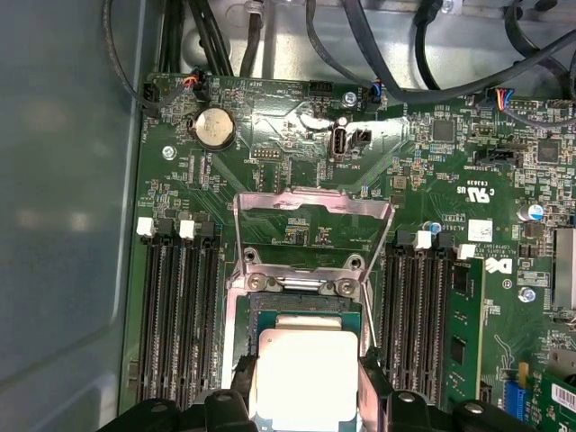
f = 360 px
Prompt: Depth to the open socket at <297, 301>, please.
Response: 161 mm.

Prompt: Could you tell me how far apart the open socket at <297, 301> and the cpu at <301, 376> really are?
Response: 31 mm.

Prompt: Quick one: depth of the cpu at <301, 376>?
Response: 150 mm.

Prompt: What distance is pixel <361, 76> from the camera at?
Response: 208 mm.

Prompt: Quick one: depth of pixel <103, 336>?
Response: 171 mm.

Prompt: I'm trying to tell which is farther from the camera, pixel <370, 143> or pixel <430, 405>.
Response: Pixel <370, 143>.

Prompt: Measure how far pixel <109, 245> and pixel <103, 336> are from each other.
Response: 44 mm.

